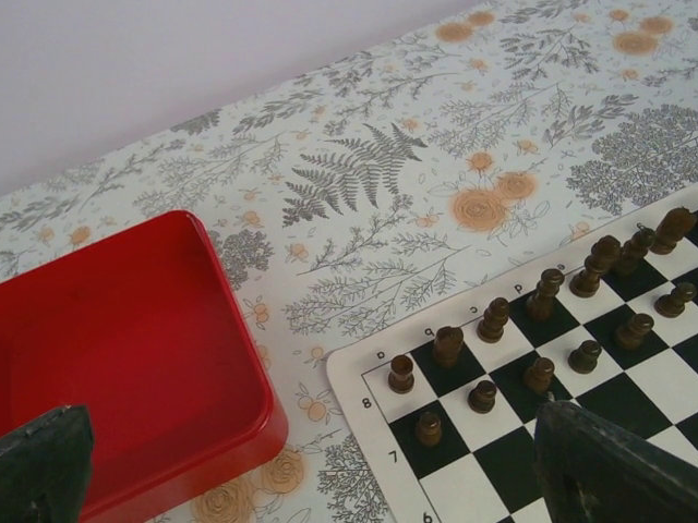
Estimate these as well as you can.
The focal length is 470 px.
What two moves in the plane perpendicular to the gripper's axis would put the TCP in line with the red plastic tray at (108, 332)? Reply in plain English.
To line the gripper up with the red plastic tray at (108, 332) in its own frame, it should move 15.7 cm left and 13.6 cm down.
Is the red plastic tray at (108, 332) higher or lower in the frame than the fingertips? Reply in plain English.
The red plastic tray at (108, 332) is higher in the frame.
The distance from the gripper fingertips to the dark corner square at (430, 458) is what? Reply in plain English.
The gap is 22.2 cm.
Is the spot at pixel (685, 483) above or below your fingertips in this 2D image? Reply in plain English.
The spot at pixel (685, 483) appears below the fingertips in the 2D image.
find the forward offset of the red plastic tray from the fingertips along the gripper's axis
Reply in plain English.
Approx. 23.7 cm.
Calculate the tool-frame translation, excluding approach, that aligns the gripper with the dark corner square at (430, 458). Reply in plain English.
The gripper should go 7.4 cm right and 15.8 cm down.
